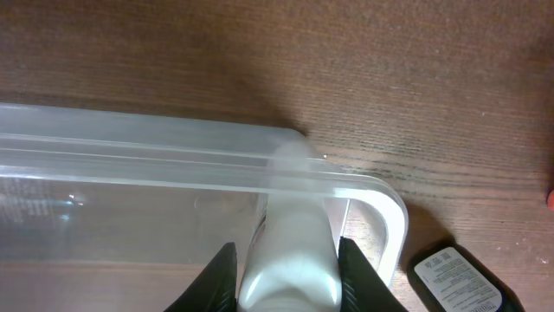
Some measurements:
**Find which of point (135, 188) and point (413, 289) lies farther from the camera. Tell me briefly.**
Point (413, 289) lies farther out.

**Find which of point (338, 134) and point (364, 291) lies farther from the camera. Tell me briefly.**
Point (338, 134) lies farther out.

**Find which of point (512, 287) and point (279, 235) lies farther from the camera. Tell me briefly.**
Point (512, 287) lies farther out.

